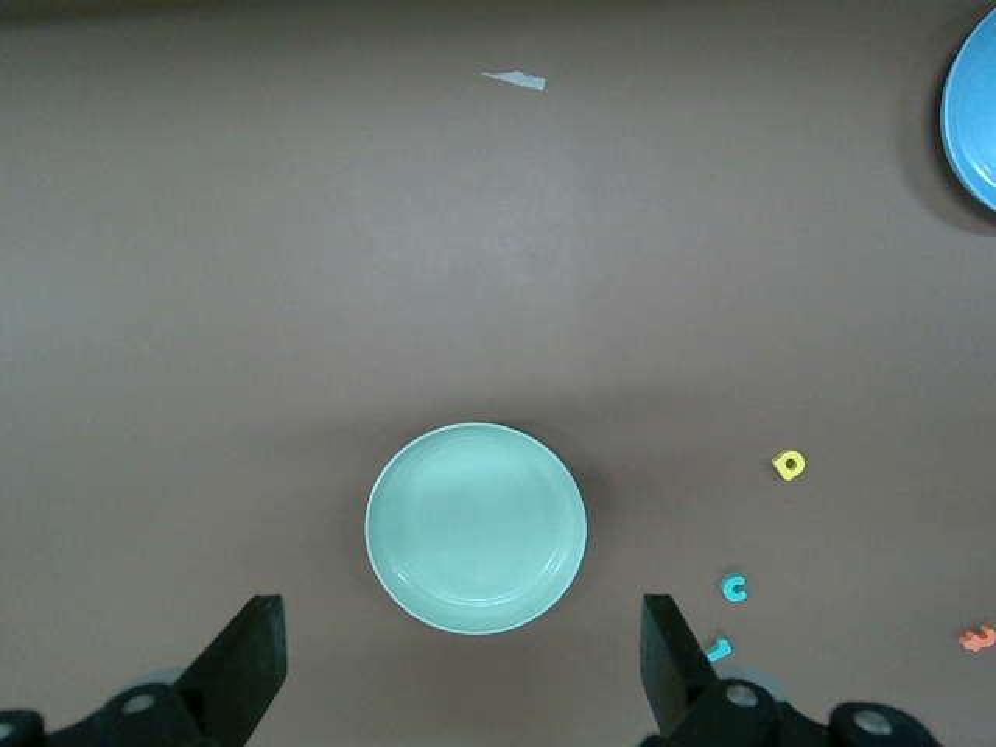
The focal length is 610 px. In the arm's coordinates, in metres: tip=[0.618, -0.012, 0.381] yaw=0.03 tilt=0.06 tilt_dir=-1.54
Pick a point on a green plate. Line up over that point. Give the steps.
Green plate: pixel (475, 509)
Where the gripper would land: (491, 386)
Offset right in the image ≈ -0.016 m
Offset up in the image ≈ -0.113 m
Image right, in the arm's axes = (cos(yaw), sin(yaw)) = (cos(0.03), sin(0.03)) = (1.000, 0.030)
Image up, in the arm's axes = (-sin(yaw), cos(yaw)) = (-0.030, 1.000)
Move = offset right × image right + offset up × image up = -0.016 × (1.000, 0.030) + (-0.113) × (-0.030, 1.000) = (-0.013, -0.113) m
Goal = tip + move = (0.618, -0.012) + (-0.013, -0.113) = (0.605, -0.125) m
Length of the move = √((-0.013)² + (-0.113)²) = 0.114 m
Lined up before the move (within 0.02 m)? 0.114 ≥ 0.02, so no
